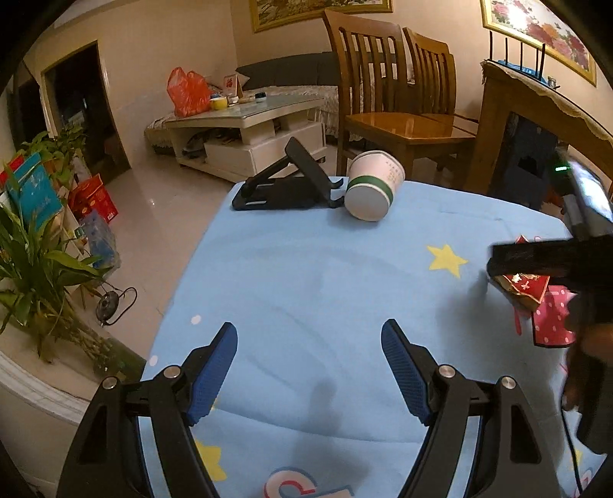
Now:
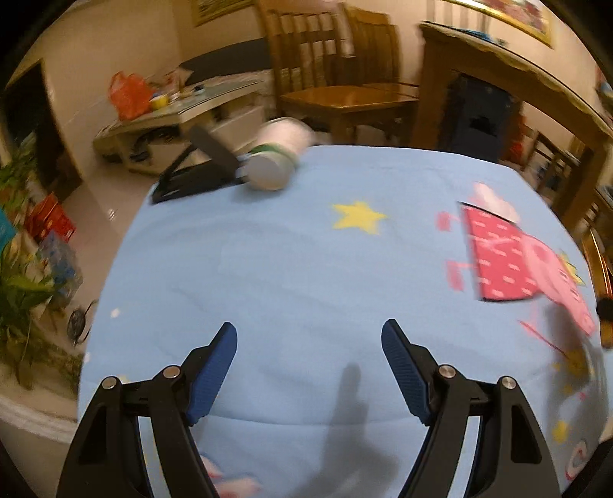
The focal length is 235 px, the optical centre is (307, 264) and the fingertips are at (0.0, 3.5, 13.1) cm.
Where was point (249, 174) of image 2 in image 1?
[347, 200]
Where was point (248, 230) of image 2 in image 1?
[347, 257]
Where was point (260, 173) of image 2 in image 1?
[361, 204]
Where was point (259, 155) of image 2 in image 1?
[362, 186]
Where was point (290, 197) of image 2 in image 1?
[386, 231]
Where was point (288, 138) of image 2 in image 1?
[388, 173]
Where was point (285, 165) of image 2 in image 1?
[384, 200]
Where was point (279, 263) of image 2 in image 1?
[381, 295]
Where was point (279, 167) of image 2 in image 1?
[380, 201]
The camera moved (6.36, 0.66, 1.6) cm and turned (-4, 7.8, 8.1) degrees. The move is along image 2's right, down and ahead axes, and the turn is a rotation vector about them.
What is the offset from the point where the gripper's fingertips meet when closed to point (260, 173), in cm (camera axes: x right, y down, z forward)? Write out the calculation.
In image 1: (361, 204)
Lens distortion: too large to triangulate
Depth by eye ≈ 23.7 cm
Right of the camera ≈ -5.1 cm
Down from the camera ≈ -9.8 cm
From the fingertips = (right, down, depth) − fingertips = (-5.1, -9.8, 23.7) − (0.0, 3.5, 13.1) = (-5.1, -13.3, 10.6) cm
Is that point where the fingertips would close? no
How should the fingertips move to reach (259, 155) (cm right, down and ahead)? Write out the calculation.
In image 1: (362, 186)
Lens distortion: too large to triangulate
Depth by eye ≈ 22.2 cm
Right of the camera ≈ -5.0 cm
Down from the camera ≈ -11.3 cm
From the fingertips = (right, down, depth) − fingertips = (-5.0, -11.3, 22.2) − (0.0, 3.5, 13.1) = (-5.0, -14.8, 9.1) cm
Is that point where the fingertips would close? no
